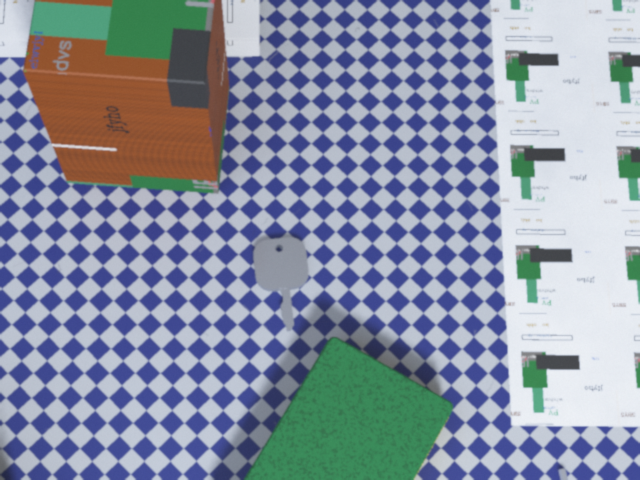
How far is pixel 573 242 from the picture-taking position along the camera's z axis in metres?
0.69

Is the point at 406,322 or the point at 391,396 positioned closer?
the point at 391,396

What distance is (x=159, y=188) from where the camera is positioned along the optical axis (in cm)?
69.4

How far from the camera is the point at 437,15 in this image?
29.04 inches

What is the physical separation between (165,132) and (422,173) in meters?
0.15

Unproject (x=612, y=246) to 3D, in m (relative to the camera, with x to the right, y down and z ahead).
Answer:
(0.154, 0.003, 0.691)

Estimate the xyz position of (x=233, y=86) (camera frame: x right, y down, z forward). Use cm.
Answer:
(-4.7, -8.4, 71.9)

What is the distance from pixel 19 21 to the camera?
2.323ft

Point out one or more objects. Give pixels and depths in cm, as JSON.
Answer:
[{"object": "key", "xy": [281, 270], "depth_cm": 67.8}]

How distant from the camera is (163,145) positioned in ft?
2.10

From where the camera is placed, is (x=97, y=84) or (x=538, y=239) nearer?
(x=97, y=84)

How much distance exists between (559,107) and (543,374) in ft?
0.50

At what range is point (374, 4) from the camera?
2.424 ft

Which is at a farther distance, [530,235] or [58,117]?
[530,235]

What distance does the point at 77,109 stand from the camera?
0.61 metres

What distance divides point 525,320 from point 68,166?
0.814ft

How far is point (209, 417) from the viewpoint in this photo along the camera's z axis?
25.73 inches

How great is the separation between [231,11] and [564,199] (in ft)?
0.68
